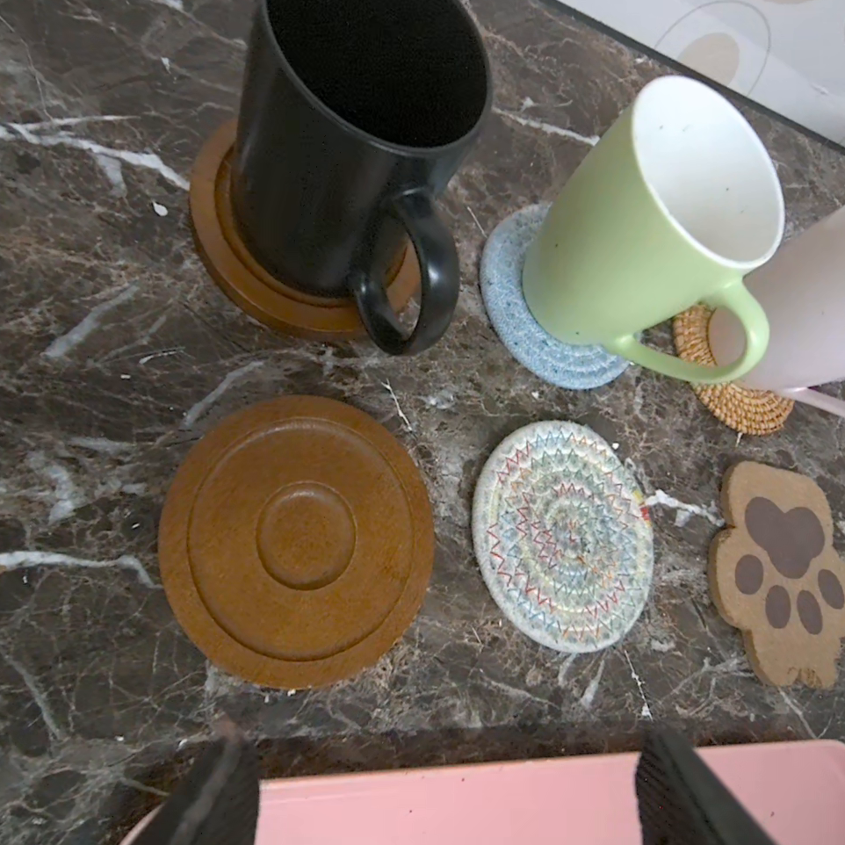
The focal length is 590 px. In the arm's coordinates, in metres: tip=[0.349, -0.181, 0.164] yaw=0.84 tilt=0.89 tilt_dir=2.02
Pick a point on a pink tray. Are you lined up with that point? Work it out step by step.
Pink tray: at (796, 784)
Where the gripper would land if lowered straight down: (280, 704)
Error right in the picture ≈ 0.273 m
Error up in the picture ≈ -0.047 m
Picture right, in the arm's axes = (cos(yaw), sin(yaw)) = (cos(0.84), sin(0.84)) = (0.667, 0.745)
Picture up, in the arm's axes = (-sin(yaw), cos(yaw)) = (-0.745, 0.667)
Move = error right * picture right + error up * picture up = 0.273 * (0.667, 0.745) + (-0.047) * (-0.745, 0.667) = (0.217, 0.172) m
New position = tip + move = (0.349, -0.181) + (0.217, 0.172) = (0.566, -0.009) m
Length of the move = sqrt(0.217^2 + 0.172^2) = 0.277 m
Lined up (within 0.02 m)? 0.277 >= 0.02, so no
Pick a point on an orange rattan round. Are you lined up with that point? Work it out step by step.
Orange rattan round: at (740, 402)
Where the gripper would land if lowered straight down: (280, 704)
Error right in the picture ≈ 0.268 m
Error up in the picture ≈ 0.155 m
Picture right, in the arm's axes = (cos(yaw), sin(yaw)) = (cos(0.84), sin(0.84)) = (0.667, 0.745)
Picture up, in the arm's axes = (-sin(yaw), cos(yaw)) = (-0.745, 0.667)
Move = error right * picture right + error up * picture up = 0.268 * (0.667, 0.745) + 0.155 * (-0.745, 0.667) = (0.063, 0.303) m
New position = tip + move = (0.349, -0.181) + (0.063, 0.303) = (0.412, 0.122) m
Length of the move = sqrt(0.063^2 + 0.303^2) = 0.309 m
Lined up (within 0.02 m)? 0.309 >= 0.02, so no
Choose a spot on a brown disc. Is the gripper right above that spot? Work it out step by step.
Brown disc: at (241, 273)
Where the gripper would land if lowered straight down: (280, 704)
Error right in the picture ≈ -0.033 m
Error up in the picture ≈ 0.160 m
Picture right, in the arm's axes = (cos(yaw), sin(yaw)) = (cos(0.84), sin(0.84)) = (0.667, 0.745)
Picture up, in the arm's axes = (-sin(yaw), cos(yaw)) = (-0.745, 0.667)
Move = error right * picture right + error up * picture up = -0.033 * (0.667, 0.745) + 0.160 * (-0.745, 0.667) = (-0.141, 0.082) m
New position = tip + move = (0.349, -0.181) + (-0.141, 0.082) = (0.208, -0.099) m
Length of the move = sqrt((-0.141)^2 + 0.082^2) = 0.163 m
Lined up (within 0.02 m)? 0.163 >= 0.02, so no
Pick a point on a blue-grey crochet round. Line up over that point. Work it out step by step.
Blue-grey crochet round: at (524, 328)
Where the gripper would land if lowered straight down: (280, 704)
Error right in the picture ≈ 0.110 m
Error up in the picture ≈ 0.169 m
Picture right, in the arm's axes = (cos(yaw), sin(yaw)) = (cos(0.84), sin(0.84)) = (0.667, 0.745)
Picture up, in the arm's axes = (-sin(yaw), cos(yaw)) = (-0.745, 0.667)
Move = error right * picture right + error up * picture up = 0.110 * (0.667, 0.745) + 0.169 * (-0.745, 0.667) = (-0.053, 0.195) m
New position = tip + move = (0.349, -0.181) + (-0.053, 0.195) = (0.296, 0.014) m
Length of the move = sqrt((-0.053)^2 + 0.195^2) = 0.202 m
Lined up before moving (within 0.02 m)? 0.202 >= 0.02, so no
